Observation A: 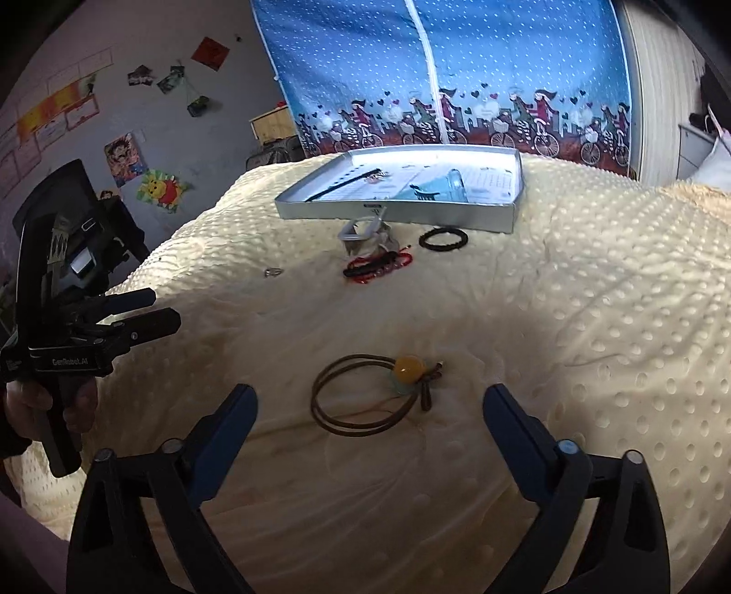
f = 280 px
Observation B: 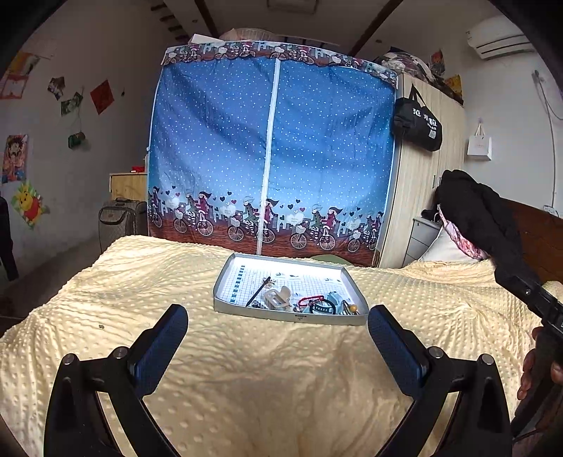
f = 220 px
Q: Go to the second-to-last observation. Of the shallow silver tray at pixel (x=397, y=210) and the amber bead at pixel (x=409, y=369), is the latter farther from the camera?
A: No.
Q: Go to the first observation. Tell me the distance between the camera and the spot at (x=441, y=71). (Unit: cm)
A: 72.5 centimetres.
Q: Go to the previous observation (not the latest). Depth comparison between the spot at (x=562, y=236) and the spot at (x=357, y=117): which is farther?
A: The spot at (x=357, y=117).
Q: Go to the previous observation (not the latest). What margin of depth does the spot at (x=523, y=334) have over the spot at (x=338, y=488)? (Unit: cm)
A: 5.0 centimetres.
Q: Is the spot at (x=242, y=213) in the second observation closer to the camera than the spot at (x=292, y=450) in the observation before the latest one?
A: No.
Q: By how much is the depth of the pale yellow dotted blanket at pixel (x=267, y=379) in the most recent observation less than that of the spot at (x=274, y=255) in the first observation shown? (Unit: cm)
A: 7.5 centimetres.
